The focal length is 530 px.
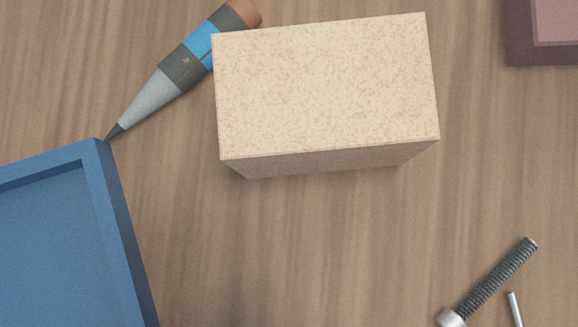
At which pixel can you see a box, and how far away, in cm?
(324, 95), 17.8 cm

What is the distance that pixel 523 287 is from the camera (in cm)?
24.2

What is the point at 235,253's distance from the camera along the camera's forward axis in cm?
24.9

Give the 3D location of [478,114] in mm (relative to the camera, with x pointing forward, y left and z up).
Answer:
(252, -90, 23)

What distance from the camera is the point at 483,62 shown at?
0.834 ft

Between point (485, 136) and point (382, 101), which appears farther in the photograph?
point (485, 136)

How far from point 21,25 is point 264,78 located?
15.9cm

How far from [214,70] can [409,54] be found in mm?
66

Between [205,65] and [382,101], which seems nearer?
[382,101]

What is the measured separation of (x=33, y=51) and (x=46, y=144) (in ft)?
0.157

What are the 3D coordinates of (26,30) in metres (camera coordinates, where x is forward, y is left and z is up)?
(0.267, 0.131, 0.067)

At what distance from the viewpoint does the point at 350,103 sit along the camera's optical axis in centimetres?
17.7

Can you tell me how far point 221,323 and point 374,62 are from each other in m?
0.141

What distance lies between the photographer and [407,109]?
0.577 feet

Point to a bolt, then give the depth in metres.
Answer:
(488,285), 0.234 metres

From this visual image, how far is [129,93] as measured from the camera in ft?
0.855

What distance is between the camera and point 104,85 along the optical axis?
0.858 ft

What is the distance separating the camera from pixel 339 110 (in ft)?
0.580

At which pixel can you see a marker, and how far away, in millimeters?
(187, 63), 242 millimeters
